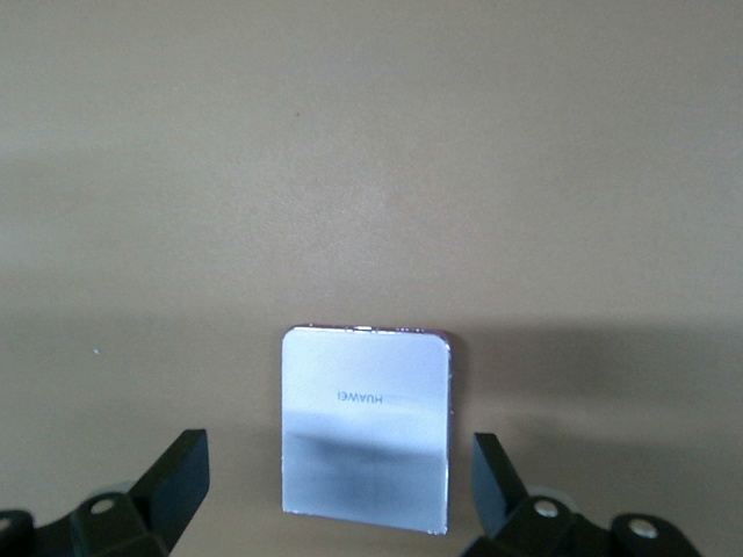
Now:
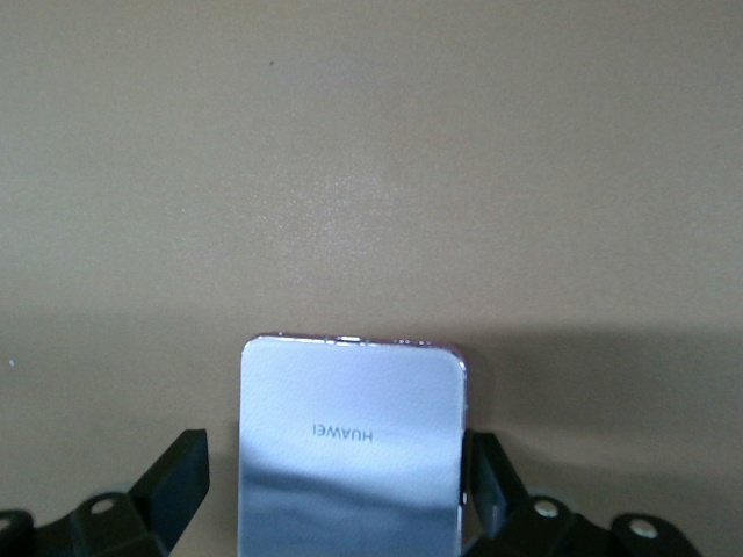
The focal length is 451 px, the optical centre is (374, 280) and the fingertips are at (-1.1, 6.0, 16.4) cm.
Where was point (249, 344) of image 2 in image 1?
[287, 333]
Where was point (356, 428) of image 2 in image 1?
[370, 393]
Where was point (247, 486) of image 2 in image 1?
[289, 447]
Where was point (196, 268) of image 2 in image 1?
[242, 275]
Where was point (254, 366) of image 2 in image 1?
[292, 349]
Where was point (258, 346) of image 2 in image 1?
[294, 335]
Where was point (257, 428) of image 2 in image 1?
[295, 396]
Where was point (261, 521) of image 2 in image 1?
[299, 476]
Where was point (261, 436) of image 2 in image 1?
[299, 403]
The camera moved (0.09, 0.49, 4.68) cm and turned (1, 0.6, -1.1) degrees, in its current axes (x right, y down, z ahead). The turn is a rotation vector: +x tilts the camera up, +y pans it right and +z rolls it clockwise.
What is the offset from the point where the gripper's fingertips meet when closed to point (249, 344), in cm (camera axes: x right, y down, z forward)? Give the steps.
Same point in image 1: (287, 333)
Lens distortion: small
Without the rotation = (287, 333) rotated by (-1, -0.6, 1.1) degrees = (281, 339)
Shift in x = 281 - 249 = 32 px
Pixels from centre = 281 - 374 = -93 px
Depth = (focal length × move right - pixels from centre × move ahead) / shift = (451 × 0.09 - (-93) × 4.68) / 32 = (40.59 - (-435.24)) / 32 = 475.83 / 32 = 14.9 cm
Right of the camera = (x - centre x) × depth / focal length = (249 - 374) × 14.9 / 451 = -4.1 cm
Down from the camera = (y - centre y) × depth / focal length = (344 - 280) × 14.9 / 451 = 2.1 cm
Offset = (right, down, depth) - fingertips = (-4.1, 2.1, 14.9) - (-1.1, 6.0, 16.4) = (-3.0, -3.9, -1.5) cm
Between the fingers? no
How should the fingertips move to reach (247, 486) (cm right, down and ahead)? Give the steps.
Same point in image 1: (289, 447)
Lens distortion: small
Without the rotation = (289, 447) rotated by (-1, -0.6, 1.1) degrees = (280, 455)
Shift in x = 280 - 247 = 33 px
Pixels from centre = 280 - 374 = -94 px
Depth = (focal length × move right - pixels from centre × move ahead) / shift = (451 × 0.09 - (-94) × 4.68) / 33 = (40.59 - (-439.92)) / 33 = 480.51 / 33 = 14.6 cm
Right of the camera = (x - centre x) × depth / focal length = (247 - 374) × 14.6 / 451 = -4.1 cm
Down from the camera = (y - centre y) × depth / focal length = (486 - 280) × 14.6 / 451 = 6.7 cm
Offset = (right, down, depth) - fingertips = (-4.1, 6.7, 14.6) - (-1.1, 6.0, 16.4) = (-3.0, 0.7, -1.8) cm
Between the fingers? maybe
